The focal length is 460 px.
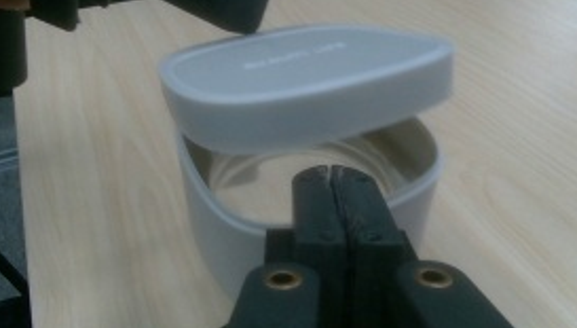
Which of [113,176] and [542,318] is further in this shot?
[113,176]

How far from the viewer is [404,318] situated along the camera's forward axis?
6.5cm

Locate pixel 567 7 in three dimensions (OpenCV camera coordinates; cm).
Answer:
(29.2, -16.4, 48.1)

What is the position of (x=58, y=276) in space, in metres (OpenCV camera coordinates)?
(-0.112, 0.055, 0.221)

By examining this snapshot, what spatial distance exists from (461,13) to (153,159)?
1.132 feet

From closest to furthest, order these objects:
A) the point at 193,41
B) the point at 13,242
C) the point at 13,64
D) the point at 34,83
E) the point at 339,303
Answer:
the point at 339,303 → the point at 13,64 → the point at 34,83 → the point at 193,41 → the point at 13,242

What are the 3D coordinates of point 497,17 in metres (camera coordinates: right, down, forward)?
(0.208, -0.145, 0.457)

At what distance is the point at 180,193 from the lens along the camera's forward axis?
0.264m

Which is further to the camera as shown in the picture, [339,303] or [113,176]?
[113,176]

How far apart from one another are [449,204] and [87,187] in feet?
0.687

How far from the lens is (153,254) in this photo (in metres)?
0.232

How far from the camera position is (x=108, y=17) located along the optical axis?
44.3 cm

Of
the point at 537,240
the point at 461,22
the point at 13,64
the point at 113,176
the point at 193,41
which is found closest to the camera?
the point at 13,64

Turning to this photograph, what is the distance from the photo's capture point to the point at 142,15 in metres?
0.448

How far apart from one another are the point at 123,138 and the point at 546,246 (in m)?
0.259

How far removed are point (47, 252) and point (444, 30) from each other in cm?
37.7

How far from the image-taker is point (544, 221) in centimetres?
25.4

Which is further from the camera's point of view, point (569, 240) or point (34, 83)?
point (34, 83)

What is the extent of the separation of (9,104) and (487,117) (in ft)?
4.665

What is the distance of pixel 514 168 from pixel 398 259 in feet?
0.800

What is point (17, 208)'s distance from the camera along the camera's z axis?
3.427 feet

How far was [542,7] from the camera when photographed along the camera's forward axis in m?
0.480

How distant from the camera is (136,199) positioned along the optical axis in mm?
260
